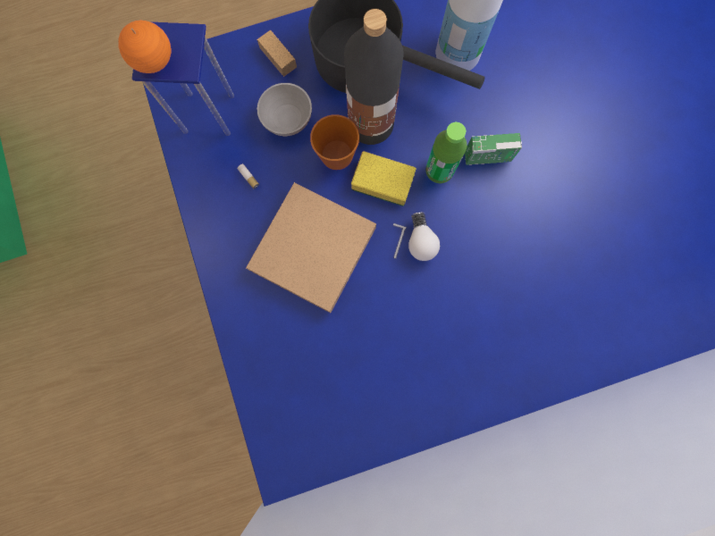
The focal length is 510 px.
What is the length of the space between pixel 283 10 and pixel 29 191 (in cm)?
105.8

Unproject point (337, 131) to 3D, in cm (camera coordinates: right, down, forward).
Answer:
(-3.7, -25.3, 94.4)

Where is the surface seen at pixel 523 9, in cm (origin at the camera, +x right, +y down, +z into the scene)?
(33.2, -51.9, 101.8)

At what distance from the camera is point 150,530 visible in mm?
1508

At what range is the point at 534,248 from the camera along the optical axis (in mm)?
938

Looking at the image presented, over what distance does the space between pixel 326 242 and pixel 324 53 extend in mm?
389

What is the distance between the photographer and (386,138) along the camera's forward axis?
3.183 feet

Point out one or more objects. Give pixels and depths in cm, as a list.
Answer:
- bowl [284, 109]: 98.4 cm
- bottle [373, 78]: 74.2 cm
- battery [248, 176]: 95.1 cm
- box [492, 148]: 89.9 cm

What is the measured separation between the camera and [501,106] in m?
0.985

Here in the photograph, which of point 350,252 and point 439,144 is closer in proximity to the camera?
point 439,144

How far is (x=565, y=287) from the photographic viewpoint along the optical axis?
0.926 metres

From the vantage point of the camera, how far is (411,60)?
2.954 feet

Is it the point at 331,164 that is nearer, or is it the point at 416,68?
the point at 331,164

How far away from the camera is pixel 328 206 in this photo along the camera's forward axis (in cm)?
92.2

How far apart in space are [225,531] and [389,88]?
135.4cm

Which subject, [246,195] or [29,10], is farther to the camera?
[29,10]

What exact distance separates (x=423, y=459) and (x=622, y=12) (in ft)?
3.094

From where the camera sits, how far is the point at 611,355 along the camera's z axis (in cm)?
90.5
